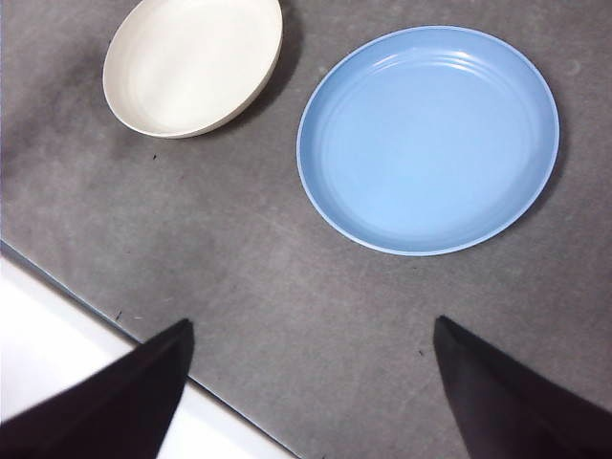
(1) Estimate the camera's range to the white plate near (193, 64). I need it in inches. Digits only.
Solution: 17.8
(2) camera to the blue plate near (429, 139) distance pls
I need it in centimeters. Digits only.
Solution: 36.2
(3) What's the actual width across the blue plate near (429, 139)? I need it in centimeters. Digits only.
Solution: 20.1
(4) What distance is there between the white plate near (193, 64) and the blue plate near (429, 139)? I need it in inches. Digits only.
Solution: 10.2
